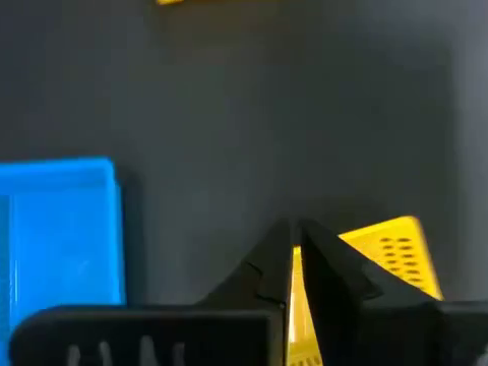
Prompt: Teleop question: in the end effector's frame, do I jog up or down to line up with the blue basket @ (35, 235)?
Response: down

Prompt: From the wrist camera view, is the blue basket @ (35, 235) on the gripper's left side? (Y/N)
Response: Y

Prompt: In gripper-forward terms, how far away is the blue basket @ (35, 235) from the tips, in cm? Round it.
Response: 16

